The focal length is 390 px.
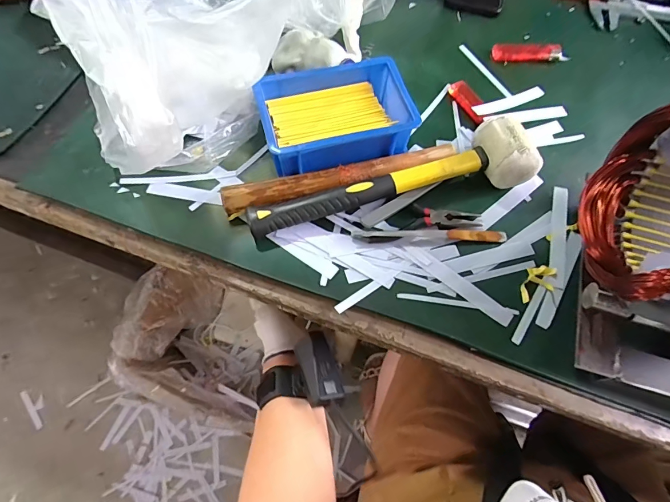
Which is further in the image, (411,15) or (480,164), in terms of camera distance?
(411,15)

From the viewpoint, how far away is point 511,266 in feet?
1.178

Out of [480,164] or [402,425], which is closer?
[480,164]

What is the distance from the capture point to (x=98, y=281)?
3.906ft

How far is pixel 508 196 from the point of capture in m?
0.394

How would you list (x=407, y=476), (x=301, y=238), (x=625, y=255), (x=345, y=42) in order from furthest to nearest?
(x=345, y=42) → (x=407, y=476) → (x=301, y=238) → (x=625, y=255)

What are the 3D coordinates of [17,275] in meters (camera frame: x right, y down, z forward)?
(-0.940, 0.072, 1.197)

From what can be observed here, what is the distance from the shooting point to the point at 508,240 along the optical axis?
0.368m

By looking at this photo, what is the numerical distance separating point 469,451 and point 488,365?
18.8cm

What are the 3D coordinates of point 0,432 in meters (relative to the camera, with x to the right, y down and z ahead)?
(-0.849, 0.463, 1.028)

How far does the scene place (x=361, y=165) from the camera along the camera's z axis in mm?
375

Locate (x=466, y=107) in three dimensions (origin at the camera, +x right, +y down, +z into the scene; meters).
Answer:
(0.151, -0.163, 0.434)

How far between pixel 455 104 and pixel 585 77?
0.175m

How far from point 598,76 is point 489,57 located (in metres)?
0.135

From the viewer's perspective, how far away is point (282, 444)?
1.109 feet

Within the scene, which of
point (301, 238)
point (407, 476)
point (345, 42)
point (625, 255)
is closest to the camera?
point (625, 255)

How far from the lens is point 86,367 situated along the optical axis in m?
1.086

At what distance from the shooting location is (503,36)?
0.502 m

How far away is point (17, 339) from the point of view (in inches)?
44.06

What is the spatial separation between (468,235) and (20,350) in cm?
126.9

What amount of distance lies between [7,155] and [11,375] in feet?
3.127

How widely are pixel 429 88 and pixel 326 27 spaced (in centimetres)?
14.6

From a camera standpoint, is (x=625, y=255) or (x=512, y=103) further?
(x=512, y=103)
